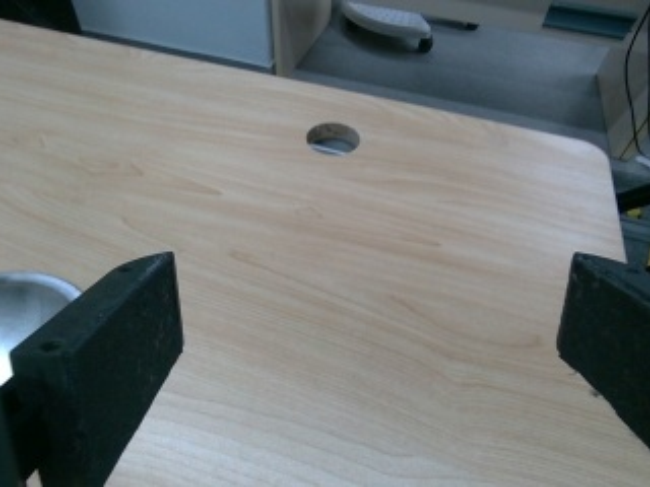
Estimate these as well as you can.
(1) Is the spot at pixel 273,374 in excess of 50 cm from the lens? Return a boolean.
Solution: False
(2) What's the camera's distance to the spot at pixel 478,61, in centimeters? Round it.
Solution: The range from the camera to the spot at pixel 478,61 is 174 cm.
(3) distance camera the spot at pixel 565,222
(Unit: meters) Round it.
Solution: From the viewpoint of this photo, the spot at pixel 565,222 is 0.35 m away.
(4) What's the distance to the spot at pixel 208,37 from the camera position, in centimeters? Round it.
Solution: From the lens, the spot at pixel 208,37 is about 150 cm away.
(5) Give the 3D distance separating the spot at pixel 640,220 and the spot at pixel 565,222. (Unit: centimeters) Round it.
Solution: Measured in 3D, the distance from the spot at pixel 640,220 to the spot at pixel 565,222 is 111 cm.
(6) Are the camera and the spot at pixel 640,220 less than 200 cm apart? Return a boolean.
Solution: True
